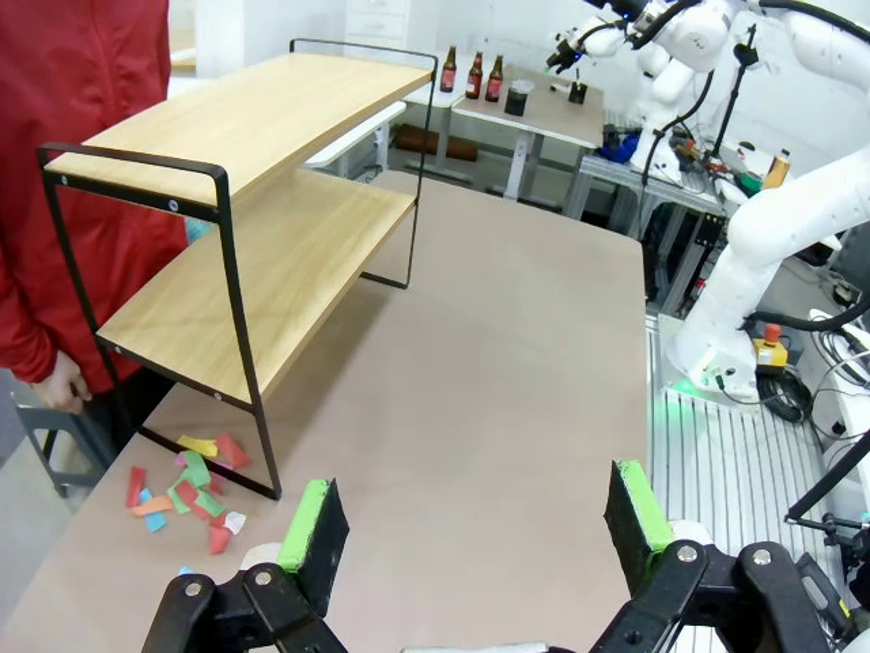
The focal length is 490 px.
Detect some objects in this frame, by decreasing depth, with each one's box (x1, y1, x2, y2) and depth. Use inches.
- brown glass bottle: [485, 54, 503, 102], 76.0 in
- brown glass bottle: [440, 45, 457, 93], 74.8 in
- brown glass bottle: [466, 52, 483, 99], 74.5 in
- white drawer cabinet: [345, 0, 440, 52], 73.7 in
- black cup: [504, 88, 527, 117], 72.7 in
- gray stool: [11, 380, 114, 498], 43.1 in
- red paper scrap: [216, 434, 250, 469], 20.3 in
- yellow paper scrap: [178, 435, 219, 457], 20.1 in
- green paper scrap: [182, 450, 211, 488], 19.0 in
- red paper scrap: [175, 480, 211, 521], 18.3 in
- red paper scrap: [126, 467, 145, 507], 18.2 in
- green paper scrap: [196, 490, 226, 517], 18.1 in
- orange paper scrap: [132, 495, 174, 517], 17.7 in
- red paper scrap: [208, 525, 232, 555], 17.0 in
- blue paper scrap: [140, 488, 167, 533], 17.0 in

